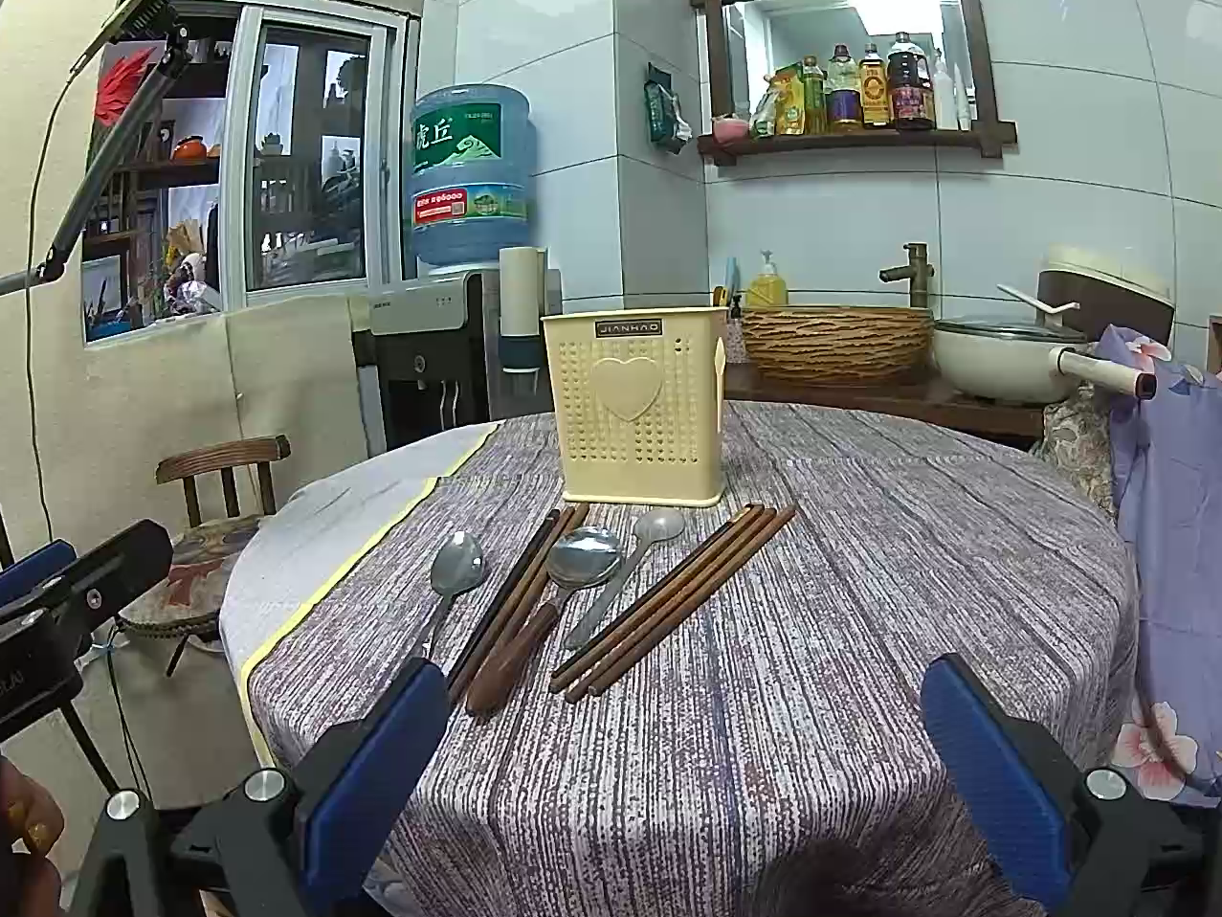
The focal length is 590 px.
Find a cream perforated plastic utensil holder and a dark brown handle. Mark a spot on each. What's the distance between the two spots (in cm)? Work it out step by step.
Cream perforated plastic utensil holder: pixel (635, 377), depth ≈ 44.0 cm
Dark brown handle: pixel (492, 688), depth ≈ 24.4 cm
Offset across the image ≈ 18.2 cm
Depth offset = 44.0 − 24.4 = 19.6 cm
Distance = √(offset across the image² + depth offset²) = √(18.2² + 19.6²) = 26.7 cm
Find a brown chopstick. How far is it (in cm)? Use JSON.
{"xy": [683, 607], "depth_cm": 30.7}
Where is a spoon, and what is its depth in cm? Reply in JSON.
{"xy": [583, 559], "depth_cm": 34.2}
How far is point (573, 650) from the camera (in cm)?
27.7
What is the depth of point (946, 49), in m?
0.980
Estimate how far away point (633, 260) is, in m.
1.155
